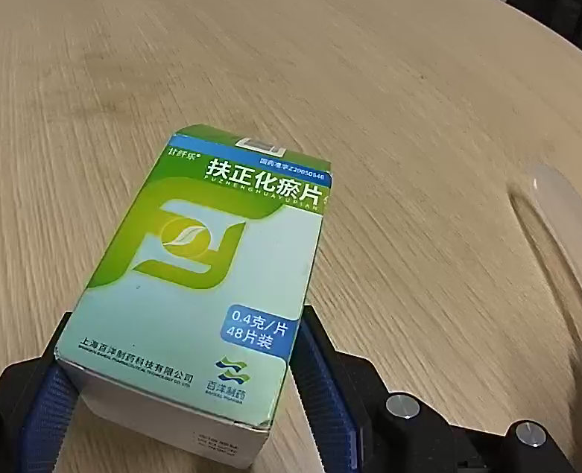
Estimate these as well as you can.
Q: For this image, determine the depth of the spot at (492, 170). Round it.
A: ~27 centimetres
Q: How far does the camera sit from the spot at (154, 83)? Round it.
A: ~27 centimetres
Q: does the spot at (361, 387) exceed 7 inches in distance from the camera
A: no
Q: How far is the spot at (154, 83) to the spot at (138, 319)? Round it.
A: ~23 centimetres
